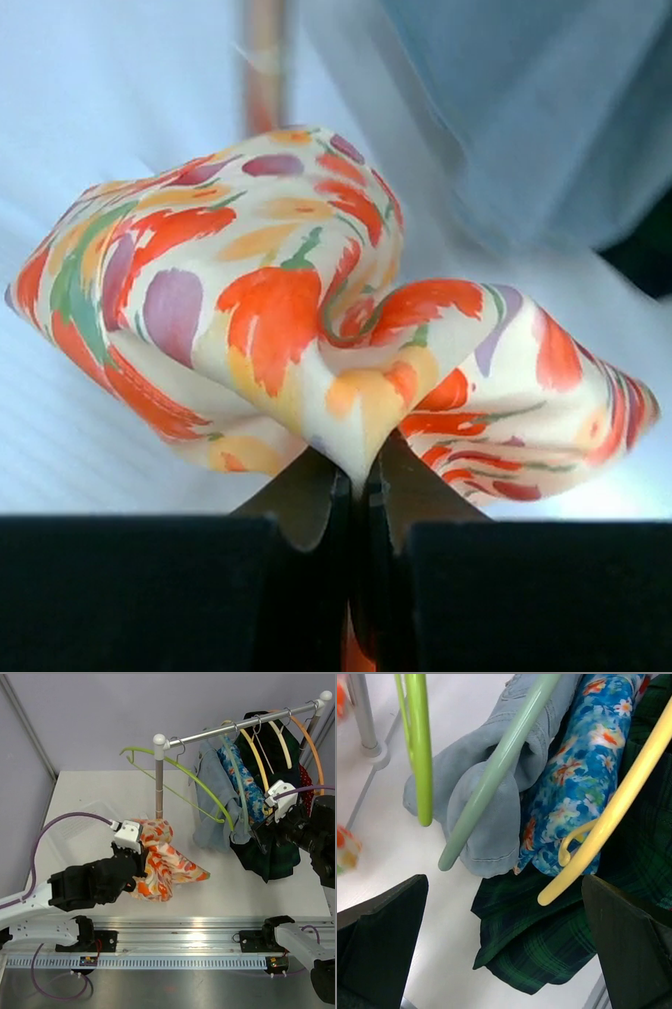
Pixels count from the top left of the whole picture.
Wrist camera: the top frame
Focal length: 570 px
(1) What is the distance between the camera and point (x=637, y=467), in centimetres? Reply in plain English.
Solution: The camera is separated from point (x=637, y=467) by 44.3cm.
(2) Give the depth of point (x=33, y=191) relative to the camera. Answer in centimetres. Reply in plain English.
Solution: Relative to the camera, point (x=33, y=191) sits at a depth of 50.2cm.
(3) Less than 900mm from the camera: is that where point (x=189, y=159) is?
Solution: Yes.
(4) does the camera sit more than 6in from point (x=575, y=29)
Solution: Yes.
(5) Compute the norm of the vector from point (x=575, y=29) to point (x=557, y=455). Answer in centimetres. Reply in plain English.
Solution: As the crow flies, point (x=575, y=29) to point (x=557, y=455) is 25.0cm.
